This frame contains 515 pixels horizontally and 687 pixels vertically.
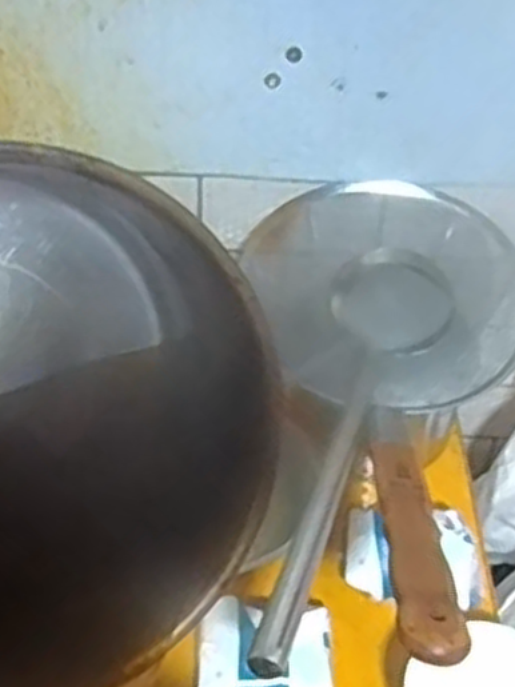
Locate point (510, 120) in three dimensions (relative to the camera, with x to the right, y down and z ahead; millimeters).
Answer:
(264, -234, 997)

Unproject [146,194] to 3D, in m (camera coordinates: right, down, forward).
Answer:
(-0.037, -0.050, 0.310)

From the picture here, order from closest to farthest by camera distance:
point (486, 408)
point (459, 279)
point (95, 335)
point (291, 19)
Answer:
point (95, 335) < point (291, 19) < point (459, 279) < point (486, 408)

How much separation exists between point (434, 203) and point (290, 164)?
0.530 feet

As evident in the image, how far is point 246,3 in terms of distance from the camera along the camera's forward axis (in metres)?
0.897

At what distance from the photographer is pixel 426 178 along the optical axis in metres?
1.040

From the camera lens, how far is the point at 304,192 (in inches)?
41.16

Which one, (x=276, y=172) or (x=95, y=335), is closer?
(x=95, y=335)

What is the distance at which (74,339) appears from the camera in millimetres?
430

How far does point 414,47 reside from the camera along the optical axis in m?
0.934

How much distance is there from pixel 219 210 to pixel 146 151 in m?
0.111

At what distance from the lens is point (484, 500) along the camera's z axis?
3.788 feet

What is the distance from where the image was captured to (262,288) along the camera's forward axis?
3.537 feet

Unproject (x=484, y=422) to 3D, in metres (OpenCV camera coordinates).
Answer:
(0.313, 0.108, 1.325)

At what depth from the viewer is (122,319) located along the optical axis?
1.422ft

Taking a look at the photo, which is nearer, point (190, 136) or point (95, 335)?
point (95, 335)

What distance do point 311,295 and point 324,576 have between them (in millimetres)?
324

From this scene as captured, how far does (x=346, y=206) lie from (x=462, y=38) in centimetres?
21.6

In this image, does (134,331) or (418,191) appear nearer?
(134,331)

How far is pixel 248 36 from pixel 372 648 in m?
0.593

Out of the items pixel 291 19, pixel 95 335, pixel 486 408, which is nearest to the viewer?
pixel 95 335

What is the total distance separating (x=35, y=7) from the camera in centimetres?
90.1

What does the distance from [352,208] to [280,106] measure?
0.146 meters
